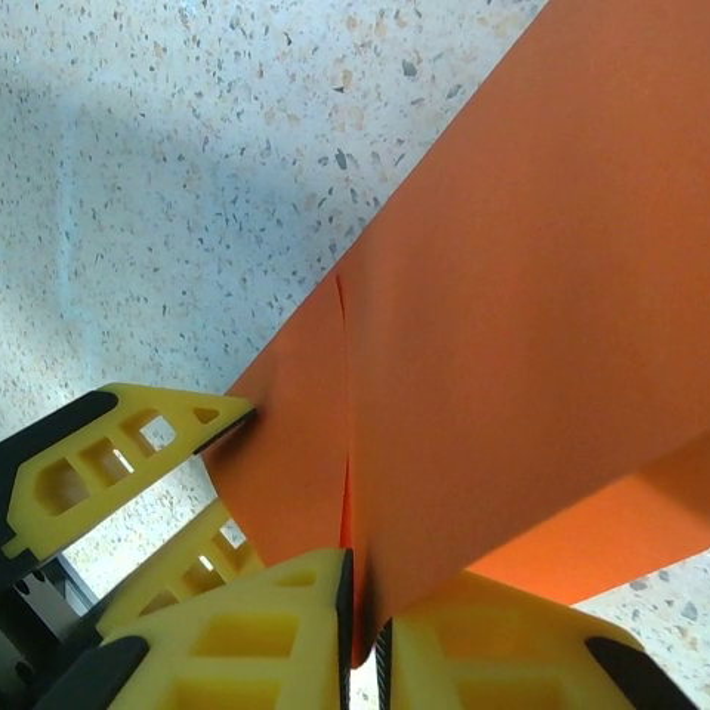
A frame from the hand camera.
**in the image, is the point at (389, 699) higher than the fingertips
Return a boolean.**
false

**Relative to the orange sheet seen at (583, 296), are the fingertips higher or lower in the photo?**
lower

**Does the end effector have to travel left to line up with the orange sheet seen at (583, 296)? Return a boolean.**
false

